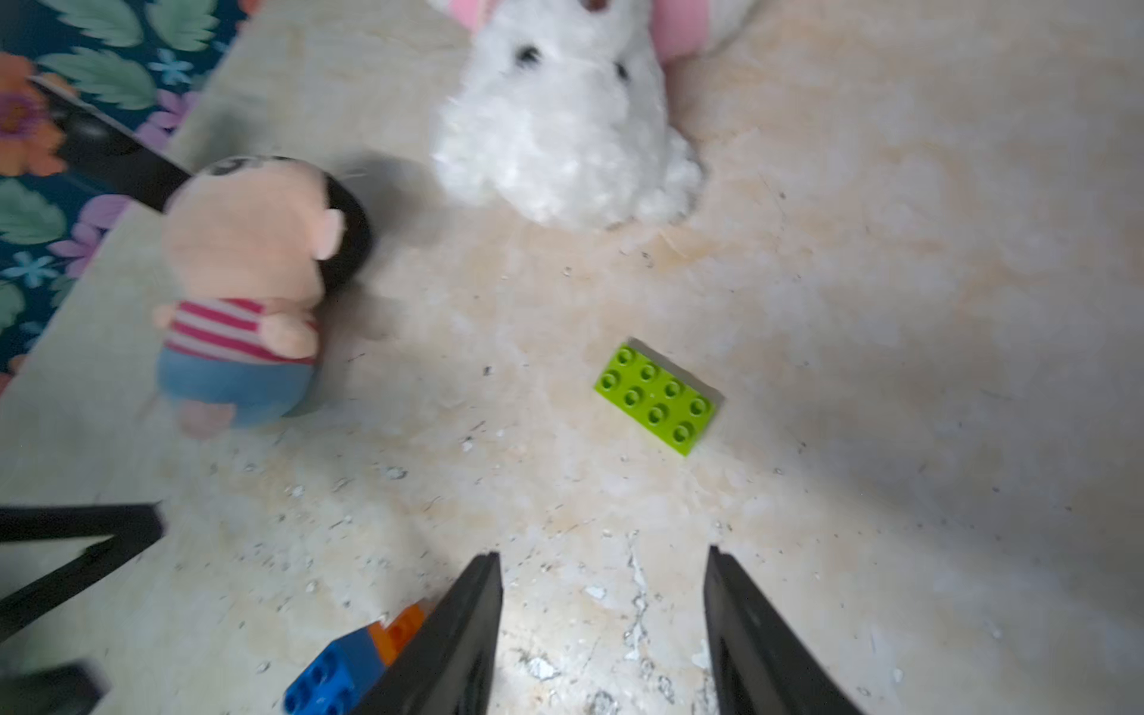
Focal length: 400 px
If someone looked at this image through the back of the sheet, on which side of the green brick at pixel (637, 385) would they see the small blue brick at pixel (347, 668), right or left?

Right.

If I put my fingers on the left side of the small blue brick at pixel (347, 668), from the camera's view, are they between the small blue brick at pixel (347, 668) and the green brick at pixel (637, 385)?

No.

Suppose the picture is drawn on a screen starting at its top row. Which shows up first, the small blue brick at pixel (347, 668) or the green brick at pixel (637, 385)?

The green brick.

